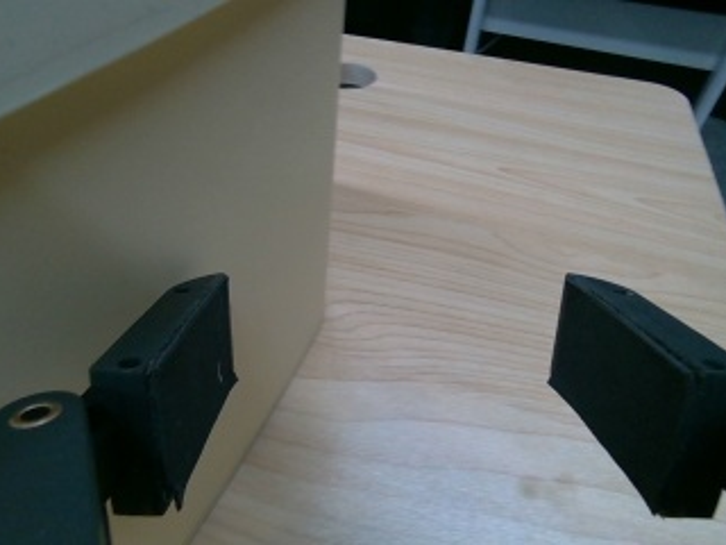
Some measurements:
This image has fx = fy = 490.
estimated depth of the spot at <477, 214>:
25.8 cm
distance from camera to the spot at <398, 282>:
21.9 cm
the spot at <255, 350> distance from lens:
14.1 cm
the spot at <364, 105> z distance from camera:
34.1 cm
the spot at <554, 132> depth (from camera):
32.6 cm
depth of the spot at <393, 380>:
18.3 cm
